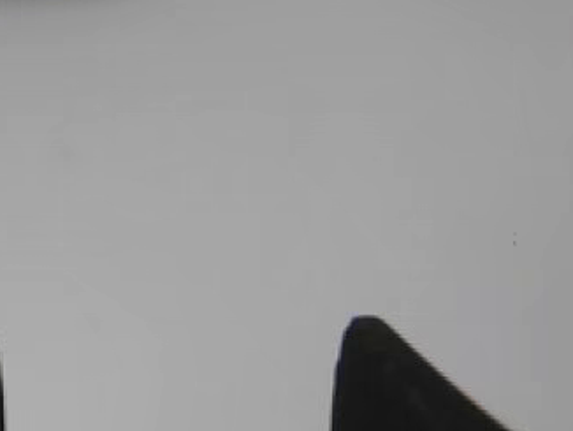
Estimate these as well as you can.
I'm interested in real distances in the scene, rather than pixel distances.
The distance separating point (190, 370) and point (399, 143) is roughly 16.4cm.
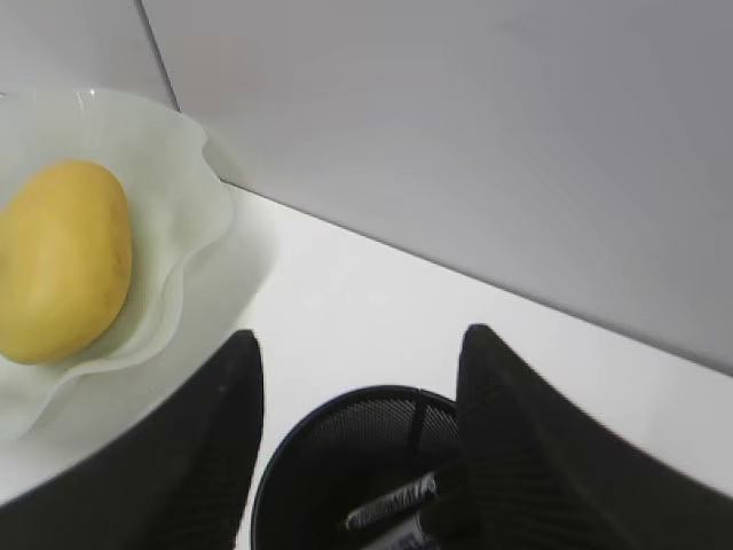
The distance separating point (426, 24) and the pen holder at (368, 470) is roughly 15.6cm.
